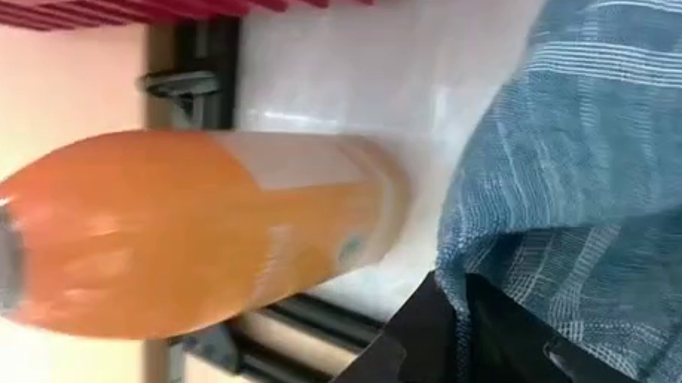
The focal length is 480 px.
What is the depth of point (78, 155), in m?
0.163
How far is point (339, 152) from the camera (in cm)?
25.7
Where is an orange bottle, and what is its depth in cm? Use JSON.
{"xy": [184, 232], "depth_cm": 16.8}
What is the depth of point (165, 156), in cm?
17.7
